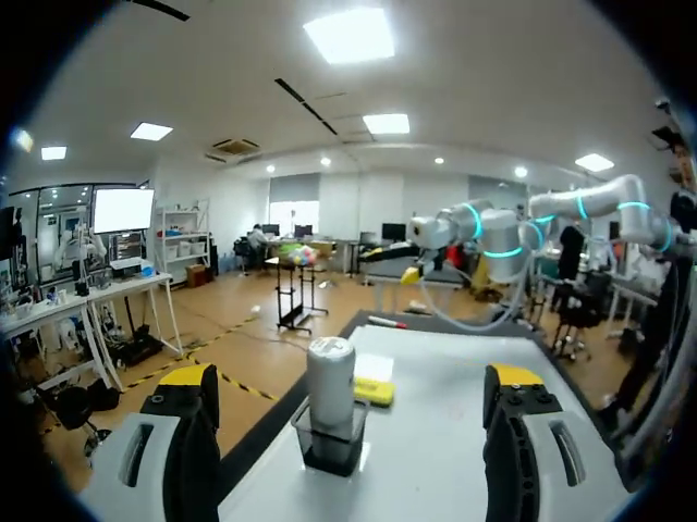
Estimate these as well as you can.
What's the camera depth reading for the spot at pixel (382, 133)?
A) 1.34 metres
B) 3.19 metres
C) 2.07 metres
B)
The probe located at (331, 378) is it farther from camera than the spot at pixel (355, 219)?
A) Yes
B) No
B)
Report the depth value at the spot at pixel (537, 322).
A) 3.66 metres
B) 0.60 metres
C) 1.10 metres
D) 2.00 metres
D)
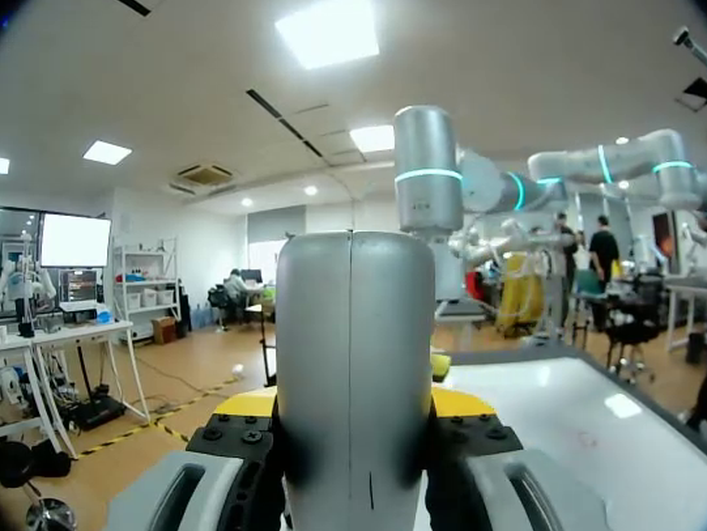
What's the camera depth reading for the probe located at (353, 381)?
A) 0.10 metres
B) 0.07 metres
B)
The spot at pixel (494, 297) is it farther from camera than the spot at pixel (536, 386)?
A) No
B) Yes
B)
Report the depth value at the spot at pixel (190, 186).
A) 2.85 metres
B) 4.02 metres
B)
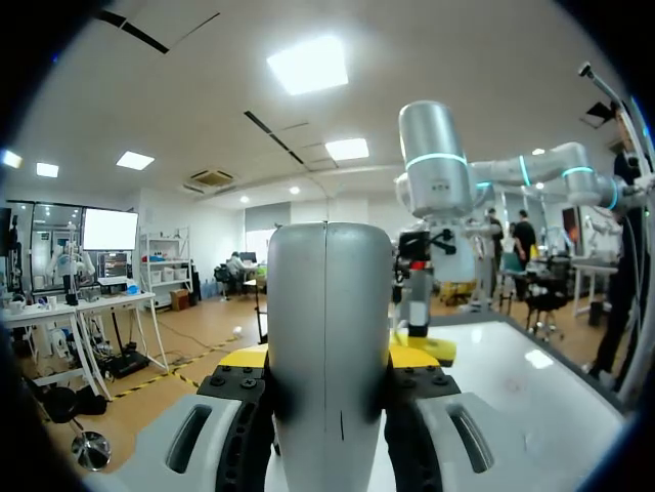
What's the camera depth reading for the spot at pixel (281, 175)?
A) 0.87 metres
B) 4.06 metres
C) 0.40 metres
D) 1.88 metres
B)
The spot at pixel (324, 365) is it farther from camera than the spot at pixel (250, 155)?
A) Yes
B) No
B)
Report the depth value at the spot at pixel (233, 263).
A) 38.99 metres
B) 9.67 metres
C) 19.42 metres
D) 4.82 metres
D)
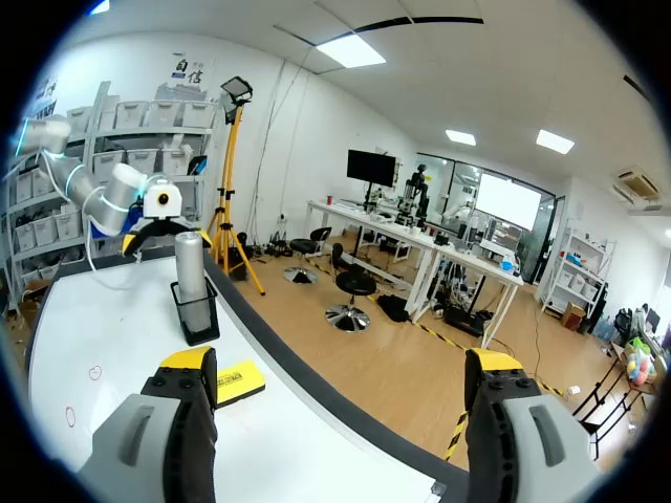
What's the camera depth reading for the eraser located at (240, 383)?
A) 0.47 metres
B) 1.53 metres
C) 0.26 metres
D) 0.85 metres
C)
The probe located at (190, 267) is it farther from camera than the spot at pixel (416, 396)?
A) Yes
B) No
B)
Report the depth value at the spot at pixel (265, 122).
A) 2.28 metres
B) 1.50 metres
A)
